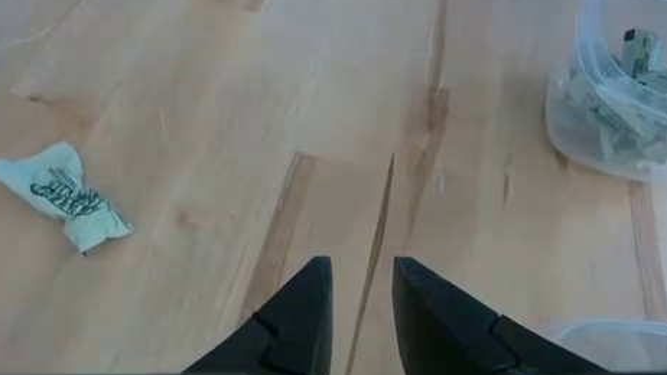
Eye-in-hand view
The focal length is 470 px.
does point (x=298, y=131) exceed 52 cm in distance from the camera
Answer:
No
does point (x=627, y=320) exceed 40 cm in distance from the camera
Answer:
No
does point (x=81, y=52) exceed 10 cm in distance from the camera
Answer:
Yes
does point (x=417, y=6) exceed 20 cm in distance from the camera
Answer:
Yes
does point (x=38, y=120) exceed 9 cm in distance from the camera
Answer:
Yes
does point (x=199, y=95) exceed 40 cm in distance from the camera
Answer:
No
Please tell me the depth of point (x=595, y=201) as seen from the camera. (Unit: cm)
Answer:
~22.7 cm
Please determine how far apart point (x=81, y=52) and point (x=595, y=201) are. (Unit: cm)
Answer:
~25.7 cm
